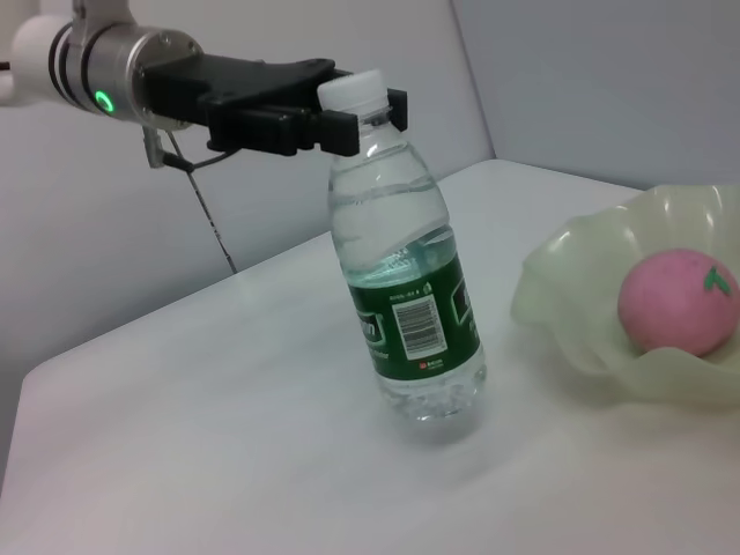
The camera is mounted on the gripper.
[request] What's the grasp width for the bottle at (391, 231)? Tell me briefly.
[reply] I'd put it at 62 millimetres.
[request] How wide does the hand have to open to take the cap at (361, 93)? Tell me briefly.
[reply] About 19 millimetres across.
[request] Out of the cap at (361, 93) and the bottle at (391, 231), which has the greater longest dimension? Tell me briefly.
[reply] The bottle is physically larger.
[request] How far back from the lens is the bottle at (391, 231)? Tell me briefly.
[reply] Approximately 353 millimetres.
